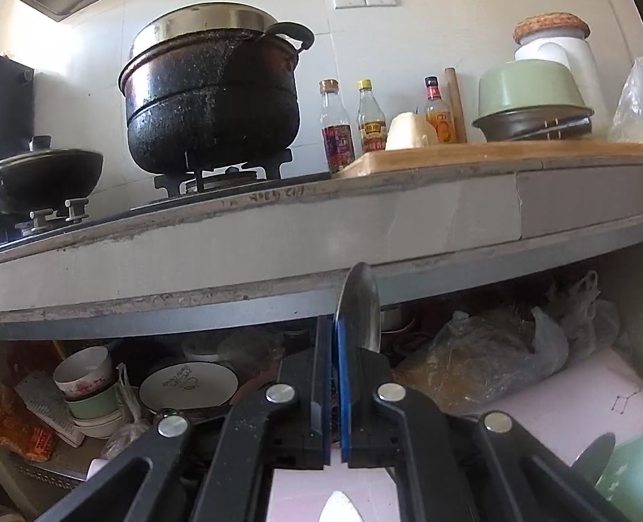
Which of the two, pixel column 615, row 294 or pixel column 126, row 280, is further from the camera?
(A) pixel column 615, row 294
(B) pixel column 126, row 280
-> A
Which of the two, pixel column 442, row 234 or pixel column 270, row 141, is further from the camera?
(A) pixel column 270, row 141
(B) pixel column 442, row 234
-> A
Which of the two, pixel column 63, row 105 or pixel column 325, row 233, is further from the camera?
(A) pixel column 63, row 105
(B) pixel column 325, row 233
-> A
